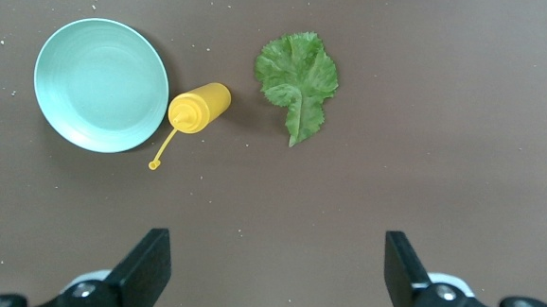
**In a swap of the yellow squeeze bottle at (194, 109) and the lettuce leaf, is the yellow squeeze bottle at (194, 109)'s trip across the image toward the left or right?
1: right 2: left**
1: right

**Turned upside down, would this picture show the yellow squeeze bottle at (194, 109) on the gripper's left?
1: no 2: yes**
1: no

